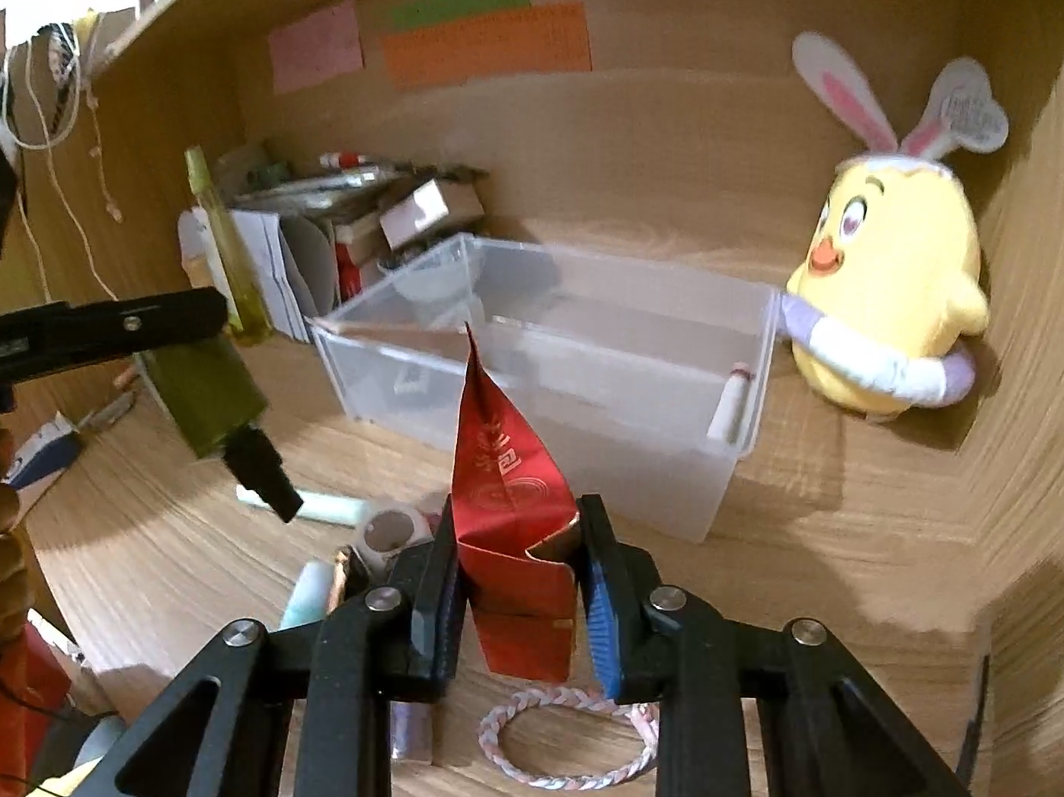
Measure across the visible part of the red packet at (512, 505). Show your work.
Real size ~ 2.6 cm
Edges: (453, 512), (574, 498)
Size in pixels = sqrt((574 - 453)**2 + (512 - 498)**2) = 122 px
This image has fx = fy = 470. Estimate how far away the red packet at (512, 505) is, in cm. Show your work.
Distance = focal length * real size / size in pixels = 470 * 2.6 / 122 = 10.0 cm
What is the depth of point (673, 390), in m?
0.32
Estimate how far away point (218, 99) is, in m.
0.43
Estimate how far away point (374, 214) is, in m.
0.41
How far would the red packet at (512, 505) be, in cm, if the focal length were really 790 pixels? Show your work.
Distance = focal length * real size / size in pixels = 790 * 2.6 / 122 = 16.8 cm
